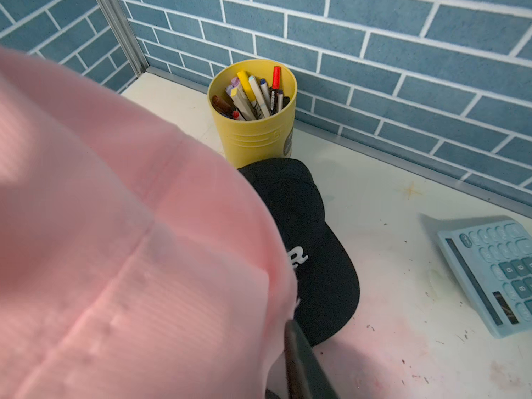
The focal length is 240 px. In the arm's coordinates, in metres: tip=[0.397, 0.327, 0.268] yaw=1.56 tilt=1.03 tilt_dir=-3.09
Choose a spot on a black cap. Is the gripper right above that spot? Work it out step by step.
Black cap: at (281, 179)
Going straight down, the gripper lands at: (270, 348)
Error right in the image ≈ 0.026 m
Error up in the image ≈ 0.175 m
Image right, in the arm's axes = (cos(yaw), sin(yaw)) = (cos(1.56), sin(1.56)) = (0.011, 1.000)
Image up, in the arm's axes = (-sin(yaw), cos(yaw)) = (-1.000, 0.011)
Move = error right * image right + error up * image up = 0.026 * (0.011, 1.000) + 0.175 * (-1.000, 0.011) = (-0.175, 0.028) m
New position = tip + move = (0.397, 0.327) + (-0.175, 0.028) = (0.222, 0.355) m
Length of the move = sqrt((-0.175)^2 + 0.028^2) = 0.177 m
Lined up (within 0.02 m)? 0.177 >= 0.02, so no
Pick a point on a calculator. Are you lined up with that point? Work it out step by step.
Calculator: at (518, 290)
Going straight down, the gripper lands at: (270, 348)
Error right in the image ≈ 0.305 m
Error up in the image ≈ 0.057 m
Image right, in the arm's axes = (cos(yaw), sin(yaw)) = (cos(1.56), sin(1.56)) = (0.011, 1.000)
Image up, in the arm's axes = (-sin(yaw), cos(yaw)) = (-1.000, 0.011)
Move = error right * image right + error up * image up = 0.305 * (0.011, 1.000) + 0.057 * (-1.000, 0.011) = (-0.054, 0.306) m
New position = tip + move = (0.397, 0.327) + (-0.054, 0.306) = (0.343, 0.633) m
Length of the move = sqrt((-0.054)^2 + 0.306^2) = 0.311 m
Lined up (within 0.02 m)? 0.311 >= 0.02, so no
